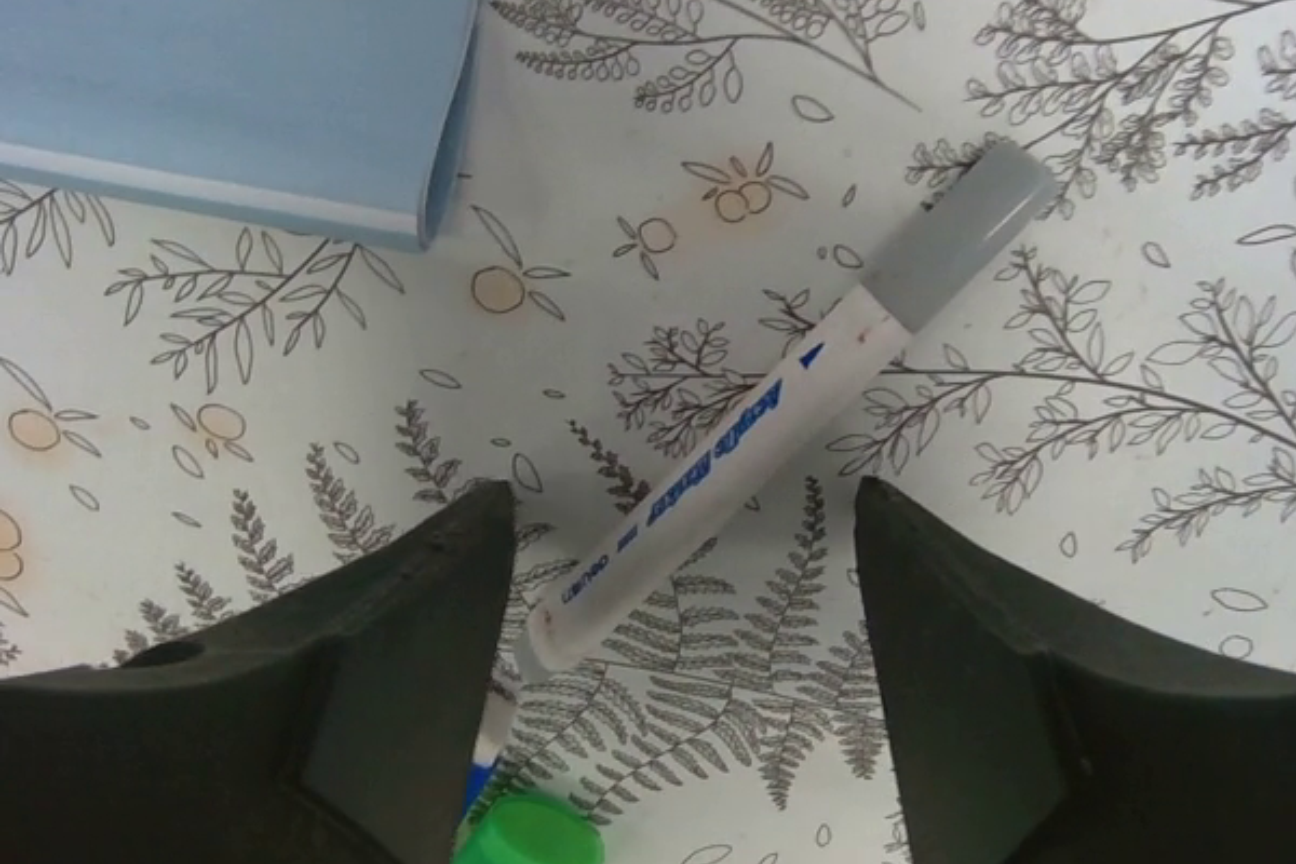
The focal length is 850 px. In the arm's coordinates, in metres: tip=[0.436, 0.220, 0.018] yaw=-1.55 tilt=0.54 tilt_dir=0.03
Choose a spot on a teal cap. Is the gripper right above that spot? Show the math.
Teal cap: pixel (530, 852)
Going straight down, the gripper lands at: (684, 500)
Error right in the image: about -0.031 m
Error up in the image: about -0.072 m
Image right, in the arm's axes = (cos(yaw), sin(yaw)) = (cos(-1.55), sin(-1.55)) = (0.021, -1.000)
Image up, in the arm's axes = (-sin(yaw), cos(yaw)) = (1.000, 0.021)
Move = error right * image right + error up * image up = -0.031 * (0.021, -1.000) + (-0.072) * (1.000, 0.021) = (-0.073, 0.029) m
Target = tip + move = (0.436, 0.220) + (-0.073, 0.029) = (0.363, 0.249) m
Length of the move = sqrt((-0.073)^2 + 0.029^2) = 0.079 m
Lined up (within 0.02 m)? 0.079 >= 0.02, so no
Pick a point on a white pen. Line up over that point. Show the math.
White pen: pixel (942, 247)
Going straight down, the gripper lands at: (684, 500)
Error right in the image: about 0.041 m
Error up in the image: about 0.044 m
Image right, in the arm's axes = (cos(yaw), sin(yaw)) = (cos(-1.55), sin(-1.55)) = (0.021, -1.000)
Image up, in the arm's axes = (-sin(yaw), cos(yaw)) = (1.000, 0.021)
Move = error right * image right + error up * image up = 0.041 * (0.021, -1.000) + 0.044 * (1.000, 0.021) = (0.045, -0.040) m
Target = tip + move = (0.436, 0.220) + (0.045, -0.040) = (0.481, 0.180) m
Length of the move = sqrt(0.045^2 + (-0.040)^2) = 0.060 m
Lined up before the move (within 0.02 m)? 0.060 >= 0.02, so no
